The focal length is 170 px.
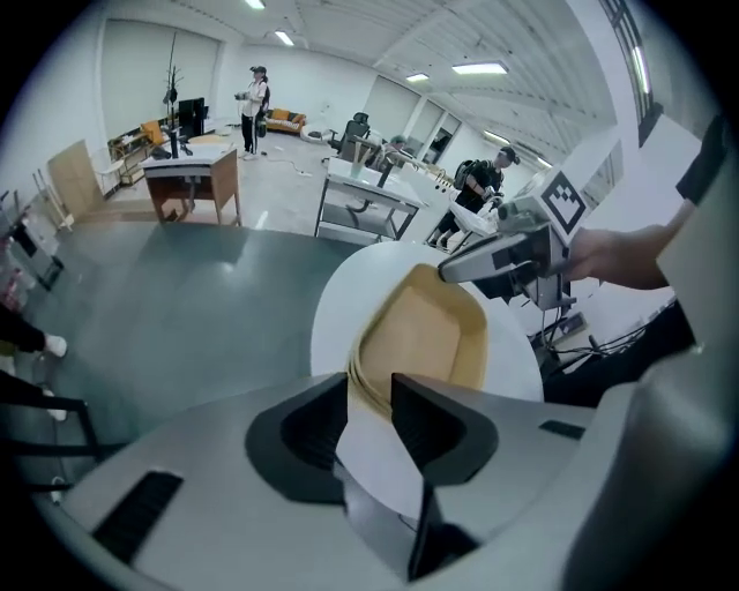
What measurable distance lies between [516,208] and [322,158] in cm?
417.8

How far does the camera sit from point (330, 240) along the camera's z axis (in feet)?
4.056

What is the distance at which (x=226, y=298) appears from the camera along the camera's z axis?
73.4cm

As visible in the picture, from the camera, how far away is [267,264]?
3.052 feet

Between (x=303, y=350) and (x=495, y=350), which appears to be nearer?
(x=495, y=350)

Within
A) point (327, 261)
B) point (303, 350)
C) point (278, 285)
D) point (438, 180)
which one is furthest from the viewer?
point (438, 180)

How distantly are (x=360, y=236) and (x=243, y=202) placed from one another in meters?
1.403

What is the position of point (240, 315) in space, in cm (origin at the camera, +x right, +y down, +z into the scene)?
(-60.3, 8.6, 71.3)

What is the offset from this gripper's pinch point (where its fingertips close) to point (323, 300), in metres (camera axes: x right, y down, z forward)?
(-0.070, -0.049, 0.128)

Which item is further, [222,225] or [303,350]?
[222,225]

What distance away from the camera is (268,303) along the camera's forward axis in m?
0.801

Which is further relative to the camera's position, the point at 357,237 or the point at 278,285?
the point at 357,237

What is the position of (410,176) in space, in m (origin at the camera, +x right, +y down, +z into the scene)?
(0.893, -2.583, 3.192)

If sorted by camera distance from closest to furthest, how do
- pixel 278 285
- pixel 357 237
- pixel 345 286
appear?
1. pixel 345 286
2. pixel 278 285
3. pixel 357 237

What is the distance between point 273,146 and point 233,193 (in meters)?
3.341

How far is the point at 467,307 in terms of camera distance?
0.204 meters

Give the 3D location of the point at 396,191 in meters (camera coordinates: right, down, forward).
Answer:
(0.197, -0.745, 1.093)

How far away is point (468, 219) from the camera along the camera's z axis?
1.414m

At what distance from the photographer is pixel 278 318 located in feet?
2.542

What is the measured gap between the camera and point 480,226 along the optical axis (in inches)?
56.88

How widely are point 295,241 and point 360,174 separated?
25.07 inches

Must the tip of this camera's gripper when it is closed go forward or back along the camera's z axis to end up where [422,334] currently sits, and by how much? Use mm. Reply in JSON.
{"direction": "forward", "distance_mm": 75}

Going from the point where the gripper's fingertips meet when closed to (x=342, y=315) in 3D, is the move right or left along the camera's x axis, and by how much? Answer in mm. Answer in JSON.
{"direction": "left", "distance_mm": 43}

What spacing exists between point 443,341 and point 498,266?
0.103 m

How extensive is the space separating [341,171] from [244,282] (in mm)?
878

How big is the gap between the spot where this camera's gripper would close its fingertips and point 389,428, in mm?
95

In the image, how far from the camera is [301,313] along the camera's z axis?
0.829 meters
